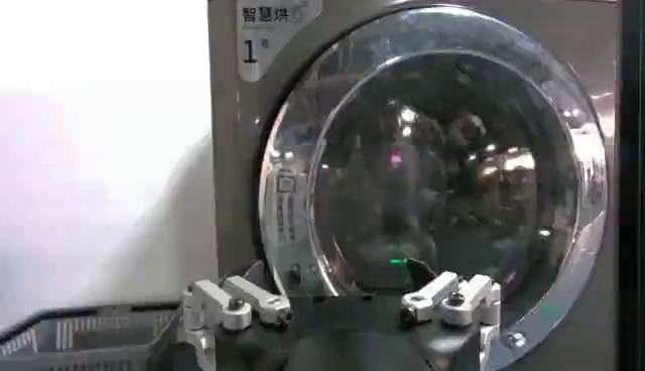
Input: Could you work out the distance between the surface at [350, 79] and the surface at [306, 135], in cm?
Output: roughly 10.3 cm
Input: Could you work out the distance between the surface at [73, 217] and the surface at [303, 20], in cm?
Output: roughly 131.5 cm
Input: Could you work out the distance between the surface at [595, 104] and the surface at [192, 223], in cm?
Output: roughly 130.3 cm
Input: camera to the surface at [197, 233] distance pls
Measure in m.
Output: roughly 1.358 m
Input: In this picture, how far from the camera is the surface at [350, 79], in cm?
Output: roughly 48.3 cm
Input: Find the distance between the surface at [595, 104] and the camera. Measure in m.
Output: roughly 0.561 m
